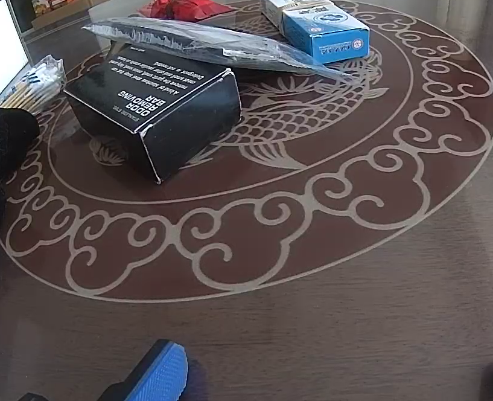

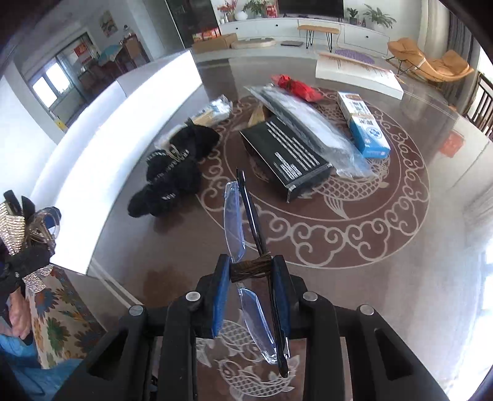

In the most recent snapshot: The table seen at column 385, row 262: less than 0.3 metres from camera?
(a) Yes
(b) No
(a)

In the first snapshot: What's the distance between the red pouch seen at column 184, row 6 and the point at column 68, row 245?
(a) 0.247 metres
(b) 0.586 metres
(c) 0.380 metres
(a)

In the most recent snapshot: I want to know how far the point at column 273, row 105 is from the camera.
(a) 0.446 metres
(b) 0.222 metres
(b)

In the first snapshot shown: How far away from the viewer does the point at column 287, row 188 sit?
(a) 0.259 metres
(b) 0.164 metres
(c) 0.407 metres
(b)

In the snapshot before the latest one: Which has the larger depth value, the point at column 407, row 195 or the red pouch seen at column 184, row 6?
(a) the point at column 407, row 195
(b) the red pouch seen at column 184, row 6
(b)

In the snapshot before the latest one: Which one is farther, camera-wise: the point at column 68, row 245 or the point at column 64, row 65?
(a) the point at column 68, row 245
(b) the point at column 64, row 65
(b)

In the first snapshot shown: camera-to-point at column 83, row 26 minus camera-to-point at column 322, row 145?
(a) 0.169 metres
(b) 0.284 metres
(b)

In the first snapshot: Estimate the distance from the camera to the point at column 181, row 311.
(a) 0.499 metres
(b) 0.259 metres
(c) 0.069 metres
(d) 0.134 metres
(d)

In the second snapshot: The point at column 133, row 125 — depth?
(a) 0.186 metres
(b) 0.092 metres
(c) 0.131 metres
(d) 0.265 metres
(d)

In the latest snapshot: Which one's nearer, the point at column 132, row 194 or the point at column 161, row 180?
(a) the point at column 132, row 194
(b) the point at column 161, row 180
(b)

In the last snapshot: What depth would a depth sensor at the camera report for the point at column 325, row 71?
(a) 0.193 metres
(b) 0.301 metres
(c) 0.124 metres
(b)

